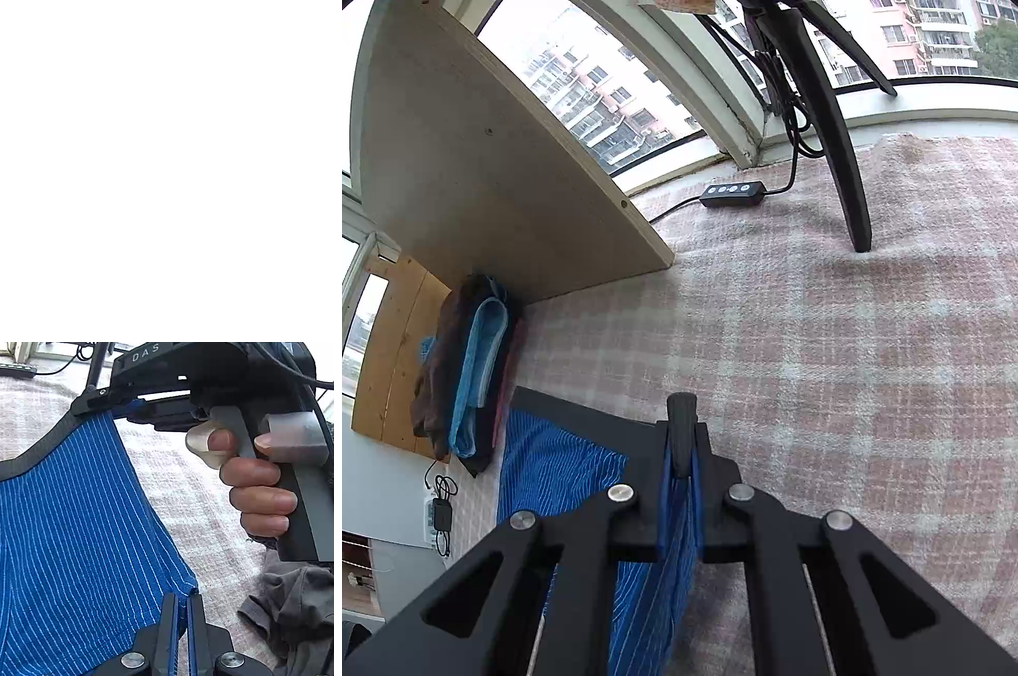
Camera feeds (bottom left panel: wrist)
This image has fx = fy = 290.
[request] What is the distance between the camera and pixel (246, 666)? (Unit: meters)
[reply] 0.067 meters.
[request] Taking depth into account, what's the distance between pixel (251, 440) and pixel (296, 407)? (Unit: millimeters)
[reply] 32 millimeters.
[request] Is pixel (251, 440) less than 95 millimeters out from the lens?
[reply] No.
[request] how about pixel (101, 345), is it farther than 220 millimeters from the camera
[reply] Yes.
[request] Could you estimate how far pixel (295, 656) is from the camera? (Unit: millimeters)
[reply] 232 millimeters.
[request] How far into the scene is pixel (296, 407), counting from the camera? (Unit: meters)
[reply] 0.141 meters.
